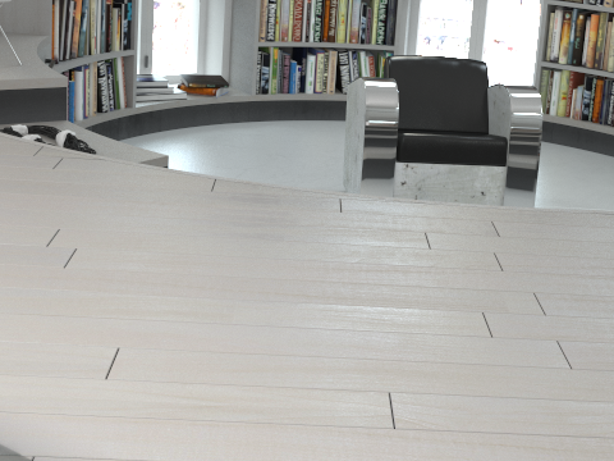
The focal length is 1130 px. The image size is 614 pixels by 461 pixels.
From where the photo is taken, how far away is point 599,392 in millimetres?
1971

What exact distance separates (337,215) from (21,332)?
3.36ft

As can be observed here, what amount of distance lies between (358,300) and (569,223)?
0.87 meters

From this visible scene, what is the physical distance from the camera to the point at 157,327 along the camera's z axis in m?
2.15

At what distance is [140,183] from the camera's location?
10.1 feet

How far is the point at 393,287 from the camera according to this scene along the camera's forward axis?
2.42 m

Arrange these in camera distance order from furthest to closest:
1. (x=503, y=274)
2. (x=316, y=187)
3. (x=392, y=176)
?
(x=316, y=187)
(x=392, y=176)
(x=503, y=274)

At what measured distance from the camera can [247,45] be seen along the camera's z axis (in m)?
7.12

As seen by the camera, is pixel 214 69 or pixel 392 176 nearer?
pixel 392 176

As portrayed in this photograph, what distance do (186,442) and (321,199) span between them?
1384 millimetres

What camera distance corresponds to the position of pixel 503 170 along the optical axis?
5.13 m

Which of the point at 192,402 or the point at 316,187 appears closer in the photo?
the point at 192,402

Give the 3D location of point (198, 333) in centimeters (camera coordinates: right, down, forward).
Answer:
(-20, 19, 213)

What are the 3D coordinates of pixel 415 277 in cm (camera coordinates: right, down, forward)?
(24, 10, 249)

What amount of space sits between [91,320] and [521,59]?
30827 millimetres

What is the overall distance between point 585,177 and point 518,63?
26335mm

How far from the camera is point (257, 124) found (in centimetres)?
712

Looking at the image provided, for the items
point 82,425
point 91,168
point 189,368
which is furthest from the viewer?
point 91,168

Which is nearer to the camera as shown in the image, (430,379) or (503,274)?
(430,379)

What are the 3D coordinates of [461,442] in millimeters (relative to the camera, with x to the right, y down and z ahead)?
(240, 327, 1773)

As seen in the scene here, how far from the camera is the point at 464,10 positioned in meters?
31.3

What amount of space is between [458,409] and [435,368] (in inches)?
6.3

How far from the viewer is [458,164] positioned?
5125 mm
